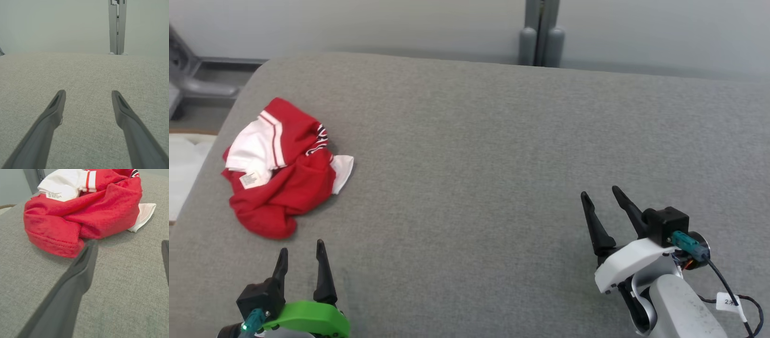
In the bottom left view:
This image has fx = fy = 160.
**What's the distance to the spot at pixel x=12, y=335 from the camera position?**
Approximately 171 mm.

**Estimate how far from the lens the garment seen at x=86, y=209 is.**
I'd say 218 mm.

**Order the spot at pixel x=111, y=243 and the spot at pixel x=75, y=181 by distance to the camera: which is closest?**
Looks like the spot at pixel x=111, y=243.

